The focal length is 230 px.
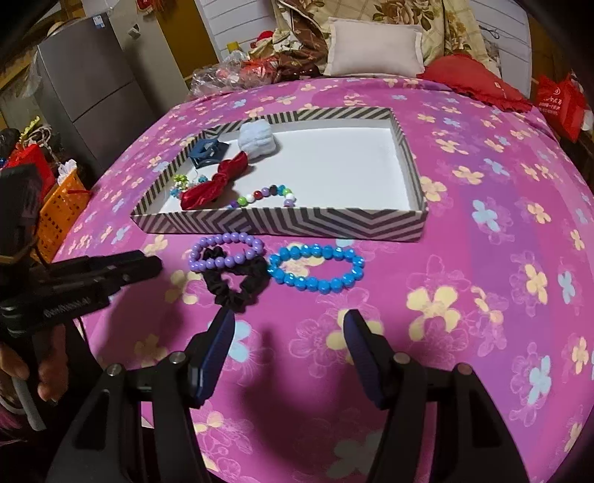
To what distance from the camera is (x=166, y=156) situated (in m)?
0.44

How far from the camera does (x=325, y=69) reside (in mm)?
696

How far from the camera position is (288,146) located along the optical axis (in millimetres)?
304

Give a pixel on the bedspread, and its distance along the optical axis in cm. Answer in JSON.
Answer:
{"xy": [463, 297], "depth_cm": 13.0}

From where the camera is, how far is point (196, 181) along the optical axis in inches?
12.21

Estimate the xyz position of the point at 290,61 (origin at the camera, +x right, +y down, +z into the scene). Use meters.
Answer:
(0.018, -0.795, 0.690)

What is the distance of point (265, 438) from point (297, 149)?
1.058 ft

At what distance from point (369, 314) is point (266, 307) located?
77 mm

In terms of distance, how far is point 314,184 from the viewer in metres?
0.24

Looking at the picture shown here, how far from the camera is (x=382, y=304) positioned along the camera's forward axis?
0.15 meters

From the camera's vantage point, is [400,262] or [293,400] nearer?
[293,400]

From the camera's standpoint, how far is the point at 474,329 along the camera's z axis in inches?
4.51

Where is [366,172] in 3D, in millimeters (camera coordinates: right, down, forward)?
(89, -91, 231)

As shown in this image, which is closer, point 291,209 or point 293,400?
point 293,400

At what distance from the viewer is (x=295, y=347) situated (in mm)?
146

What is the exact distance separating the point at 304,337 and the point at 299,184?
166mm

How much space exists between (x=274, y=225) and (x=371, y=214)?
8.1 cm

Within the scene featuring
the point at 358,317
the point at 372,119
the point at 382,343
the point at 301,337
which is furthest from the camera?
the point at 372,119
